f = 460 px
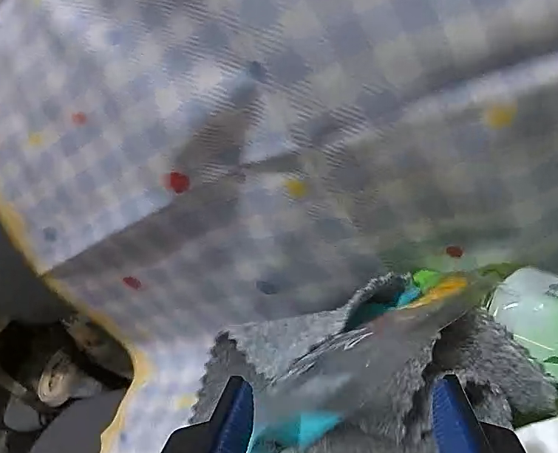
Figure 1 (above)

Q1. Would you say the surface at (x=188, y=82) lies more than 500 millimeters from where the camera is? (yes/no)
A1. no

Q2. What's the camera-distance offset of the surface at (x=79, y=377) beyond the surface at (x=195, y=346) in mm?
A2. 774

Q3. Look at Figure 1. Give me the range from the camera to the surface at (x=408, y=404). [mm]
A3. 166

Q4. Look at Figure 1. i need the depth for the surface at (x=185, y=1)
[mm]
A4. 204

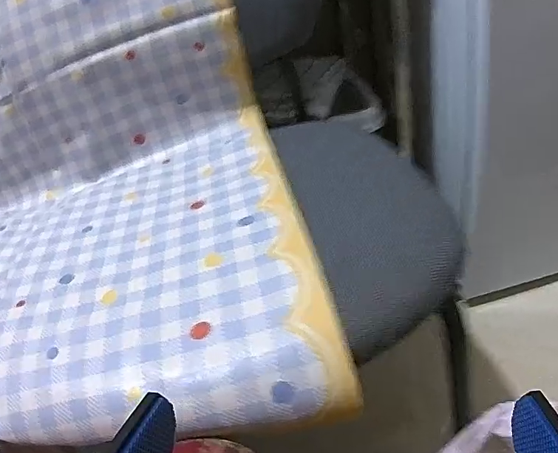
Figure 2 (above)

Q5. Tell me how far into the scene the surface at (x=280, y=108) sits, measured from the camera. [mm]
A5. 605

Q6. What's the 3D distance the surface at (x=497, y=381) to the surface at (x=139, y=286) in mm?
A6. 633

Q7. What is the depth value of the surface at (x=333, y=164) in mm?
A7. 436

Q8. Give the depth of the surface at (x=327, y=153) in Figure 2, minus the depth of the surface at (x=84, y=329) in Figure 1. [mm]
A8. -636

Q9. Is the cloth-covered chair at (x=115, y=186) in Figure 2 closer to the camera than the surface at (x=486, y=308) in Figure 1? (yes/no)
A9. no

